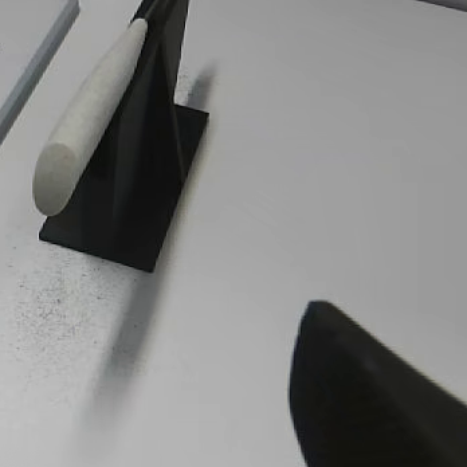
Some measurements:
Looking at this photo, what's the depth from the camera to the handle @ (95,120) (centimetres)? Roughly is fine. I'd say 29 cm.
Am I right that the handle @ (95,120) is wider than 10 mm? yes
